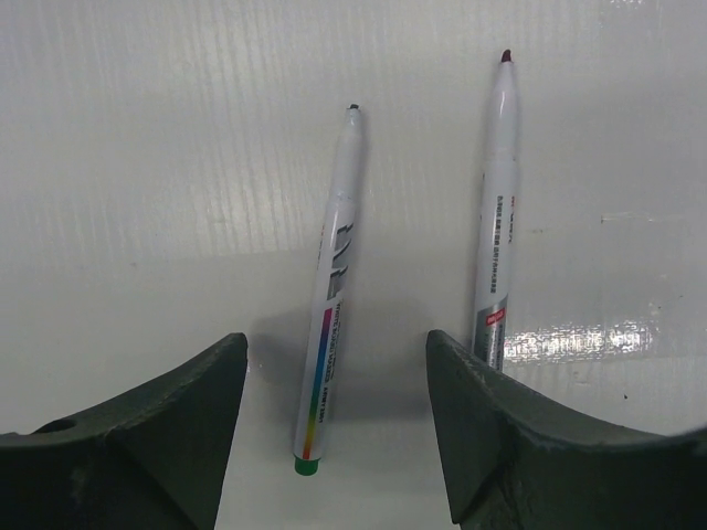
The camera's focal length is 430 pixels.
More than 20 cm between the camera and the spot at (483, 455)? Reply YES or NO.
NO
More than 10 cm between the camera and the spot at (102, 348)? Reply YES or NO.
YES
More than 40 cm between the camera and the spot at (310, 493)? Reply YES or NO.
NO
More than 7 cm between the camera and the spot at (211, 45)? Reply YES or NO.
YES
More than 30 cm between the camera and the spot at (4, 325)? Reply YES or NO.
NO
More than 30 cm between the camera and the spot at (631, 189)? Reply YES or NO.
NO
How far is the spot at (546, 112) from where the picture was taken, in cm?
13.3
need distance the spot at (102, 348) to the spot at (4, 325)
(in cm)
4.0
